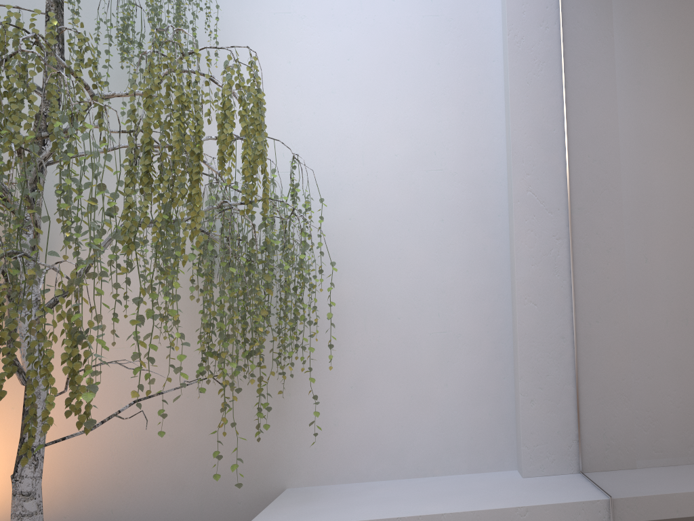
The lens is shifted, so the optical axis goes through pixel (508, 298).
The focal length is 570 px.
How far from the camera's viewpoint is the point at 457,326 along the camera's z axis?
3.02 meters

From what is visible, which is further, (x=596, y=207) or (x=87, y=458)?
(x=87, y=458)

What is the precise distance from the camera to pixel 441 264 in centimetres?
304

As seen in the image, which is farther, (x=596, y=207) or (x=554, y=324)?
(x=554, y=324)

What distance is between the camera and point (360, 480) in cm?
289

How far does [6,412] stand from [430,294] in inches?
81.8

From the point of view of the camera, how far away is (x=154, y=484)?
2776 millimetres

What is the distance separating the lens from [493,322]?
3.05m

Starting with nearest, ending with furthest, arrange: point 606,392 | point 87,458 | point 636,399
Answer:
1. point 636,399
2. point 606,392
3. point 87,458

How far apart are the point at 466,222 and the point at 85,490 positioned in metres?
2.25

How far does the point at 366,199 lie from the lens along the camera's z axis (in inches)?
119

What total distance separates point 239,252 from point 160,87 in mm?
620

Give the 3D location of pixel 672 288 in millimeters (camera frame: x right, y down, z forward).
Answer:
(487, -31, 1682)

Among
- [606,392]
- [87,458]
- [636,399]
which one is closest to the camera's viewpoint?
[636,399]

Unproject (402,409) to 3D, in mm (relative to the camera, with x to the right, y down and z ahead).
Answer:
(-533, 570, 2947)

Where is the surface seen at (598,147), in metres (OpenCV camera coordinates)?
(0.37, -0.64, 2.40)

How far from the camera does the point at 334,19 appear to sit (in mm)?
3093

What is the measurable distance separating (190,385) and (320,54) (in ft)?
6.03

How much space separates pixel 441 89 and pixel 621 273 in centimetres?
165

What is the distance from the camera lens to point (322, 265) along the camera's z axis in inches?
117

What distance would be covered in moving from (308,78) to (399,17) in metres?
0.60

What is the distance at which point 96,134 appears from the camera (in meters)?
2.89

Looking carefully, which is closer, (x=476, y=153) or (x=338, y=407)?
(x=338, y=407)
